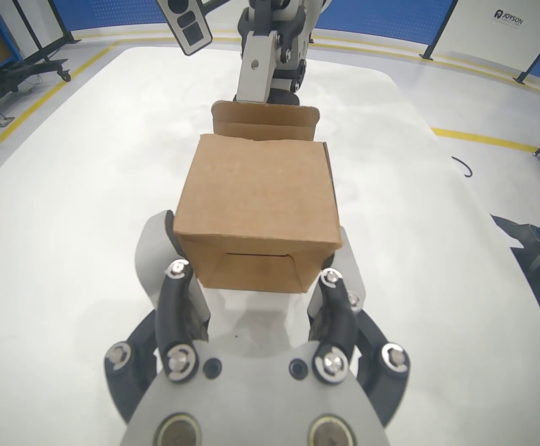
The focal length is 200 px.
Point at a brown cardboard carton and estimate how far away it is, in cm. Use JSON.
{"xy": [257, 190], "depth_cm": 10.6}
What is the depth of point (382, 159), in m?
0.266
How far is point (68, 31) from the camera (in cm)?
217.1
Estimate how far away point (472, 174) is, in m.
1.157
